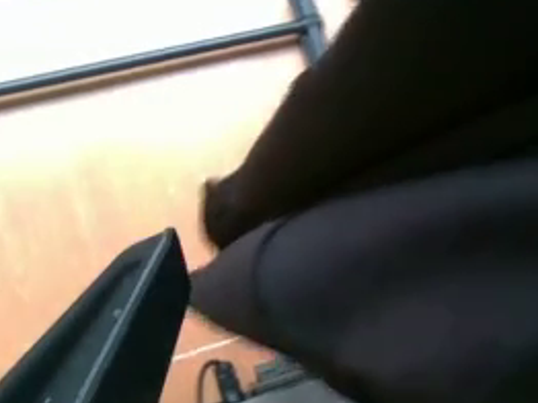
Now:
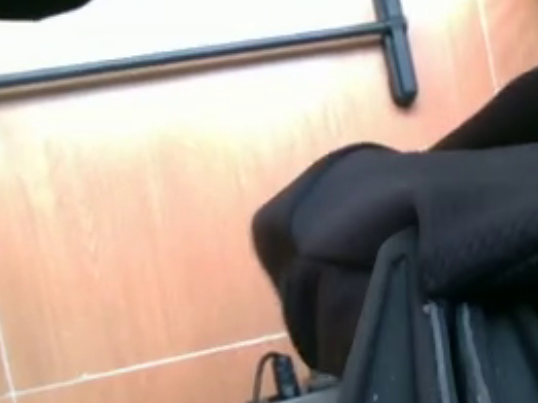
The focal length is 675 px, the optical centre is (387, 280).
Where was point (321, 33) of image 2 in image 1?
[237, 37]
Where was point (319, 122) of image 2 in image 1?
[242, 128]
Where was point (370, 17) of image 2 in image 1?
[285, 17]
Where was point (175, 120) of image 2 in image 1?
[95, 135]
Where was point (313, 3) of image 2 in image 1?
[226, 6]
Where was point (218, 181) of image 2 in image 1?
[145, 194]
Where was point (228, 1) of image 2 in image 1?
[139, 10]
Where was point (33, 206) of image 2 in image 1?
out of view
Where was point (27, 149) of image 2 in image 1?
out of view
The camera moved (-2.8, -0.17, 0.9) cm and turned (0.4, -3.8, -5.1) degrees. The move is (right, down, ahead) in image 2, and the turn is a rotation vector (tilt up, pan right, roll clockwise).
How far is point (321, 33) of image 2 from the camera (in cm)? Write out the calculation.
In image 1: (237, 37)
Lens distortion: small
Without the rotation = (237, 37) rotated by (-0.4, 3.8, 5.1) degrees = (305, 35)
Disparity in x = 305 - 321 = -16 px
Pixels from centre = 305 - 387 = -82 px
Depth = (focal length × move right - pixels from centre × move ahead) / disparity = (675 × (-2.8) - (-82) × 0.9) / (-16) = (-1890 - (-73.8)) / (-16) = -1816.2 / (-16) = 113.5 cm
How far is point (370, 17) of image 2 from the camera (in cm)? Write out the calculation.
In image 1: (285, 17)
Lens distortion: small
Without the rotation = (285, 17) rotated by (-0.4, 3.8, 5.1) degrees = (354, 18)
Disparity in x = 354 - 370 = -16 px
Pixels from centre = 354 - 387 = -33 px
Depth = (focal length × move right - pixels from centre × move ahead) / disparity = (675 × (-2.8) - (-33) × 0.9) / (-16) = (-1890 - (-29.7)) / (-16) = -1860.3 / (-16) = 116.3 cm
